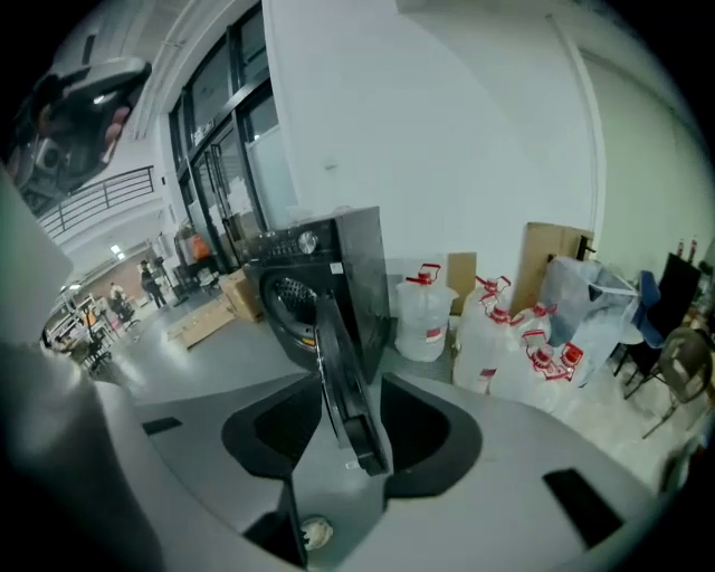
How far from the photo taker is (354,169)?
100.0cm

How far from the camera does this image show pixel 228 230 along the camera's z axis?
2.213 meters

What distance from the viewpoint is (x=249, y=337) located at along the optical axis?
1.313 meters

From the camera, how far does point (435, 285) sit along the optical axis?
0.731m

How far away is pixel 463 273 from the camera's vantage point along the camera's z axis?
103.2 centimetres

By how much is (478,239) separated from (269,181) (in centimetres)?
210.2

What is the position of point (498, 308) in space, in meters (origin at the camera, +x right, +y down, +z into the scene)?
(0.564, 0.077, 0.542)

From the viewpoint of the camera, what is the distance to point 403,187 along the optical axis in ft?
3.115

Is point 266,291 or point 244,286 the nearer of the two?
point 266,291

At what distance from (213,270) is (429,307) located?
3.969 meters

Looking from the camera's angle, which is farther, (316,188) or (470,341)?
(316,188)

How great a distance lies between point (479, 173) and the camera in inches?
28.78

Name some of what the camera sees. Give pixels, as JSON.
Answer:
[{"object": "door", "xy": [334, 359]}]

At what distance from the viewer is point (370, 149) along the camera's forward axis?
35.20 inches

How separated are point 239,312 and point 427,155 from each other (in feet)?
6.823

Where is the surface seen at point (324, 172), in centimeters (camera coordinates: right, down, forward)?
(-22.3, -85.8, 108.5)

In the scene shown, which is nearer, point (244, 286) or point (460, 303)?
point (460, 303)

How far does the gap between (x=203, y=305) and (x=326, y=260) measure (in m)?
2.874
